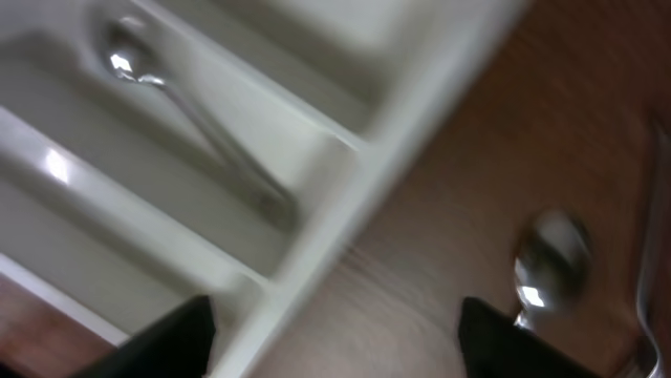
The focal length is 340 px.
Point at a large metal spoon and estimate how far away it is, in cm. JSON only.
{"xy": [553, 258], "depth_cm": 22.3}
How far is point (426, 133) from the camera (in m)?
0.215
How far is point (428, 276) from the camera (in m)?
0.241
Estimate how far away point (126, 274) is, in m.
0.270
